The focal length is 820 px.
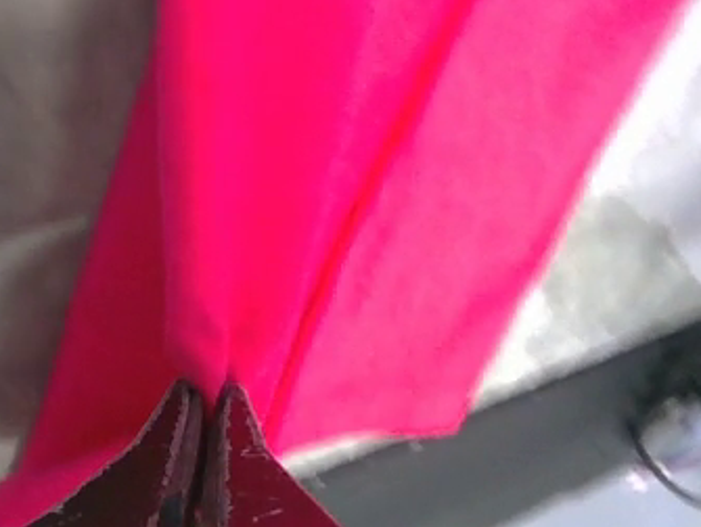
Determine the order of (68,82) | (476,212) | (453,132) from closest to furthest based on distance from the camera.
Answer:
(68,82), (453,132), (476,212)

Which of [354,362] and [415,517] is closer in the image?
[354,362]

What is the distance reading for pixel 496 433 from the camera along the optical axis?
1.294 ft

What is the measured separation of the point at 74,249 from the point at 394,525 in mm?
251

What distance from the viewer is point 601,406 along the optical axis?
0.47 m

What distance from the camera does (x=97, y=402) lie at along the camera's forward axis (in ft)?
0.62

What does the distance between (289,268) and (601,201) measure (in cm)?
16.7

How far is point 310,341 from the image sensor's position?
248 mm

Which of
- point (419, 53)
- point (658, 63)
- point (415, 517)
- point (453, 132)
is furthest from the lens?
point (415, 517)

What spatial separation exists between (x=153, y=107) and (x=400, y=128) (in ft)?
0.26

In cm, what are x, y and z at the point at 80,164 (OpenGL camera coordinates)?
(-5.7, 2.1, -16.9)

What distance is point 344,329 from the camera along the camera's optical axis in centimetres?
25.9

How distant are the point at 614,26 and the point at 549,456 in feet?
0.87

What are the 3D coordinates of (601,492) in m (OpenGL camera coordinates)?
(0.169, -0.156, -0.572)

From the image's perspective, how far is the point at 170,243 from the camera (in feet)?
0.57

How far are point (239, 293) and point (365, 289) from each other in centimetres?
6.7

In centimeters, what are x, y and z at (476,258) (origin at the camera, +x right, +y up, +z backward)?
(4.2, 0.1, -28.8)

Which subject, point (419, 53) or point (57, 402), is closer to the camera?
point (57, 402)

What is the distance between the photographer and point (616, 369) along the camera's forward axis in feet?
1.47

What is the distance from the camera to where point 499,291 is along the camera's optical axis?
1.023ft

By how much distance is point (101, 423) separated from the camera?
7.45 inches

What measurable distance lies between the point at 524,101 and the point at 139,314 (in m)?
0.14

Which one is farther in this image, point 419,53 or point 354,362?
point 354,362
